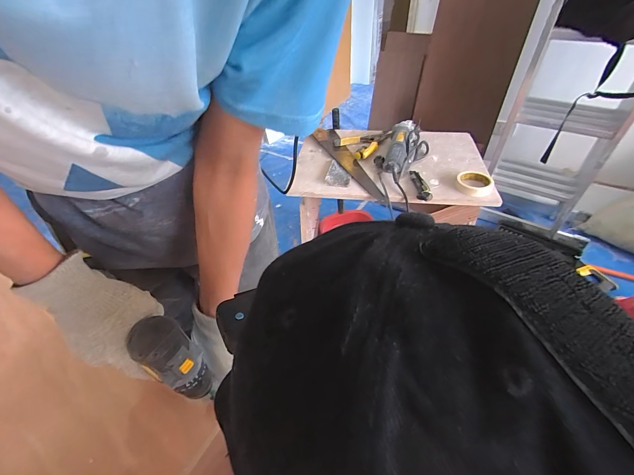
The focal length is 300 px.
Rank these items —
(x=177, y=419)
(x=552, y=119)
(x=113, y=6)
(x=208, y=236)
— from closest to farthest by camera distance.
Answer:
(x=113, y=6) → (x=208, y=236) → (x=177, y=419) → (x=552, y=119)

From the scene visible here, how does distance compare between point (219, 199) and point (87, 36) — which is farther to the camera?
point (219, 199)

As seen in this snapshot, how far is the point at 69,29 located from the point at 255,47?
0.097 metres

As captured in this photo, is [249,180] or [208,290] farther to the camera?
[208,290]

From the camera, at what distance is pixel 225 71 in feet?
0.707

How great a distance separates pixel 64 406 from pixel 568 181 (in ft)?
5.537

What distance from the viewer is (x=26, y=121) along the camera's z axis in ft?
0.628

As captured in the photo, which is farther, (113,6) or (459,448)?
(113,6)

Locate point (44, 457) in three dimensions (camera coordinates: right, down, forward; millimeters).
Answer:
(-423, 342, 464)

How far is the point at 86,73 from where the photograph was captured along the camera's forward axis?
0.547 ft

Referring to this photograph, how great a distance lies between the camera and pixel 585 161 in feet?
3.890

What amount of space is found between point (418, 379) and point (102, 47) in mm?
209

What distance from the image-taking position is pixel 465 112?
4.864 feet

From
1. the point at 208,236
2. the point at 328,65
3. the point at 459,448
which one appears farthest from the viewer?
the point at 208,236

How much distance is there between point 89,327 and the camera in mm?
308

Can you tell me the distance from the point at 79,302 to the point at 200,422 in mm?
302

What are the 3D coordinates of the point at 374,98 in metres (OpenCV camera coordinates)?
(0.324, -0.775, 1.671)

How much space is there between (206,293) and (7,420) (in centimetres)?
44.8

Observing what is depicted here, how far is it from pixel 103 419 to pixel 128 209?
0.373 metres

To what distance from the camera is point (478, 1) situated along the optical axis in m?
1.288

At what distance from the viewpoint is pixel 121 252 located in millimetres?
443

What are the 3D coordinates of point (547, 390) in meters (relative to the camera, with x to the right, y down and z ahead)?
(0.051, 0.034, 0.067)

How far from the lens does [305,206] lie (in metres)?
1.008
